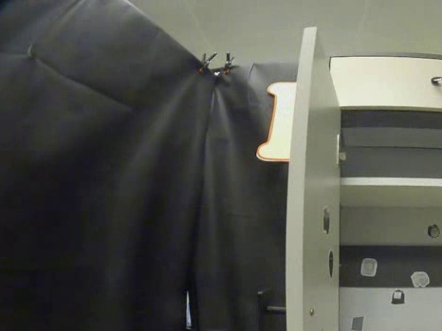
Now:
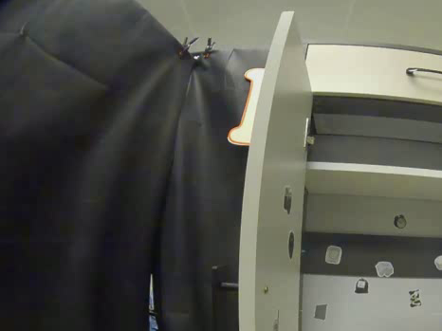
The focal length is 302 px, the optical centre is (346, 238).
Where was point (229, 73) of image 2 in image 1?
[251, 88]
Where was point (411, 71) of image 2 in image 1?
[436, 80]
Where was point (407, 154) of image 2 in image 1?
[436, 162]
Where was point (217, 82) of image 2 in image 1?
[240, 97]
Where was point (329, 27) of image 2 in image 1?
[341, 34]
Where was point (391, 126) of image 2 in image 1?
[419, 136]
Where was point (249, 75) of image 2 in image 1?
[272, 90]
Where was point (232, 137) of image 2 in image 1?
[262, 154]
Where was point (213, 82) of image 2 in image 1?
[237, 98]
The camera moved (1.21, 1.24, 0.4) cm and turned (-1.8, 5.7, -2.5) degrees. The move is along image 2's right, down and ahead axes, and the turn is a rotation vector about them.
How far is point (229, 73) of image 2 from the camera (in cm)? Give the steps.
In image 1: (251, 88)
Lens distortion: too large to triangulate
Depth by eye ≈ 78.2 cm
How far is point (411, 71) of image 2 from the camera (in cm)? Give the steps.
In image 1: (436, 80)
Lens distortion: too large to triangulate
Depth by eye ≈ 48.9 cm
